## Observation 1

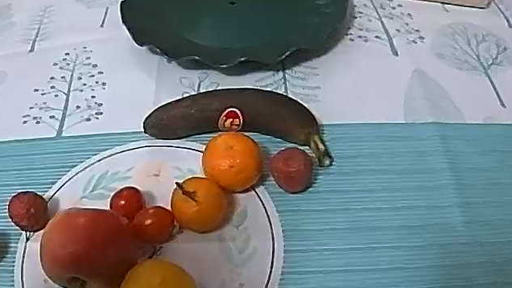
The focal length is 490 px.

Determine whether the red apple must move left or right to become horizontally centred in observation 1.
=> right
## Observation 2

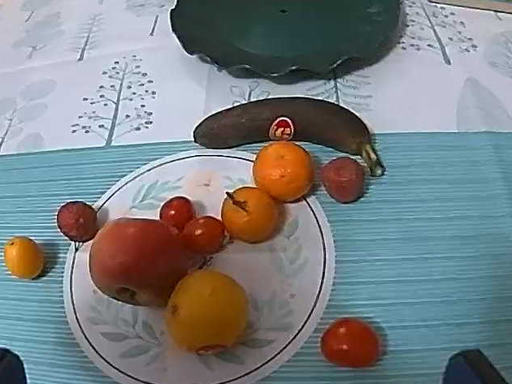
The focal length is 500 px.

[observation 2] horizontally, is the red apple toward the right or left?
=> left
